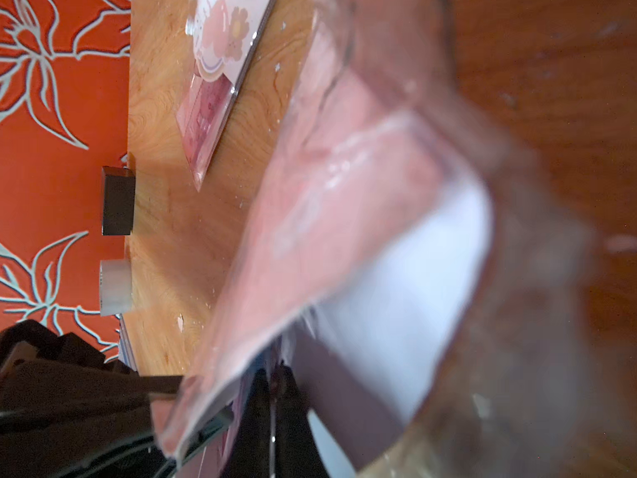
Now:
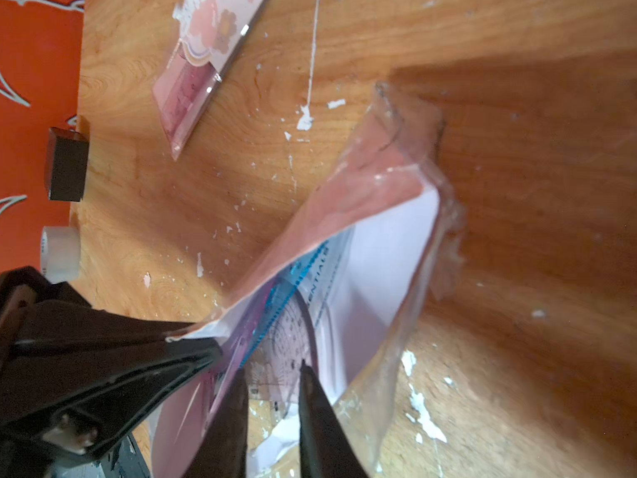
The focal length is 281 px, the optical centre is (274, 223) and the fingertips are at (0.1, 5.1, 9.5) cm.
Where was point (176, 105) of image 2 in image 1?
[196, 129]
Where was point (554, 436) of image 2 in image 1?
out of view
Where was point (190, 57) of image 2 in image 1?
[204, 73]
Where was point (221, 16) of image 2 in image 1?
[232, 16]
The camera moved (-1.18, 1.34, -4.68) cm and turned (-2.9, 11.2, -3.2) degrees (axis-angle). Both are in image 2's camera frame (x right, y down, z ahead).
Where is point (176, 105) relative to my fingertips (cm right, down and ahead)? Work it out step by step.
In image 1: (196, 129)
Lens distortion: small
Without the rotation = (196, 129) rotated by (2.9, -11.2, 3.2) degrees = (137, 99)
Parallax in x = 137 - 176 = -39 px
Pixels from centre = 137 - 274 = -137 px
Depth = (focal length * move right - pixels from centre * move ahead) / parallax = (281 * (-1.18) - (-137) * (-4.68)) / (-39) = (-331.58 - 641.16) / (-39) = -972.74 / (-39) = 24.9 cm
Right of the camera: about -8.6 cm
Down from the camera: about -9.8 cm
From the fingertips = (right, down, depth) - fingertips = (-8.6, -9.8, 24.9) - (0.1, 5.1, 9.5) = (-8.7, -14.9, 15.4) cm
Between the fingers? no
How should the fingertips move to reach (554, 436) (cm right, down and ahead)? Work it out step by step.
In image 1: out of view, so can't triangulate
Depth: about 9.0 cm
Right of the camera: about 9.0 cm
Down from the camera: about 6.4 cm
From the fingertips = (right, down, depth) - fingertips = (9.0, 6.4, 9.0) - (0.1, 5.1, 9.5) = (8.9, 1.3, -0.5) cm
Between the fingers? no
